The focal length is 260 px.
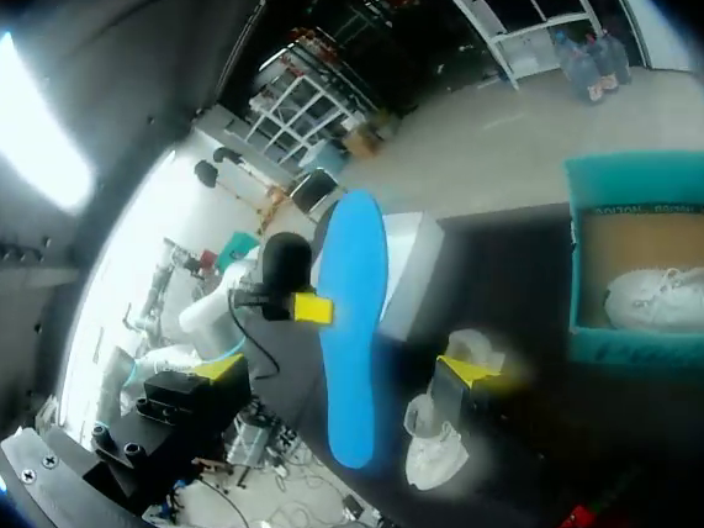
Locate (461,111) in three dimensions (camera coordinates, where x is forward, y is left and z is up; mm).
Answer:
(2239, -1172, 1606)

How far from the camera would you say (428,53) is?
2.99 m

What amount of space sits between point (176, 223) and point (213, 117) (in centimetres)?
218.9

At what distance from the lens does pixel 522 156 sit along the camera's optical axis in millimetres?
1446

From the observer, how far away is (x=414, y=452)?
0.35 m

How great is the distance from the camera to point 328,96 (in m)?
2.78

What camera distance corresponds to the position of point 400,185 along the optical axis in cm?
236.3

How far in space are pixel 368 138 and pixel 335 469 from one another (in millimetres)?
3307

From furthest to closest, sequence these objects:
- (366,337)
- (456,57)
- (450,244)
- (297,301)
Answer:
1. (456,57)
2. (450,244)
3. (297,301)
4. (366,337)

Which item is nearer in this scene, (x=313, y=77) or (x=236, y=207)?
(x=313, y=77)

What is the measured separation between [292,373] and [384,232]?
73.0 cm

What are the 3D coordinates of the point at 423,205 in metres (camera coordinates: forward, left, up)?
(1.981, -0.569, 0.464)

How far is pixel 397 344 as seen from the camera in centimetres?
57.1

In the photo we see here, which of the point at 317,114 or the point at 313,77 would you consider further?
the point at 317,114

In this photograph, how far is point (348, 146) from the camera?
123.33 inches

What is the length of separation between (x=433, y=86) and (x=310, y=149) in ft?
7.10

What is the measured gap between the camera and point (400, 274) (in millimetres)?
541
